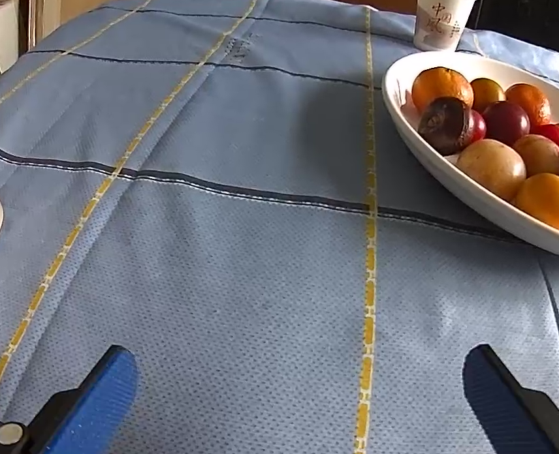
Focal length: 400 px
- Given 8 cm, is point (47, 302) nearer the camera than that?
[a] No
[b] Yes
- [a] No
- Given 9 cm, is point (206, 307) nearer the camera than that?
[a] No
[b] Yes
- [a] No
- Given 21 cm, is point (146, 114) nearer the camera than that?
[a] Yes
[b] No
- [b] No
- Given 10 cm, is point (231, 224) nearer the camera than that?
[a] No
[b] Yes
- [a] No
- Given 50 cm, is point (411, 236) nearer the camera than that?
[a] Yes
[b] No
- [a] Yes
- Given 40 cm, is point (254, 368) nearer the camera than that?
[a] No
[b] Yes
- [b] Yes
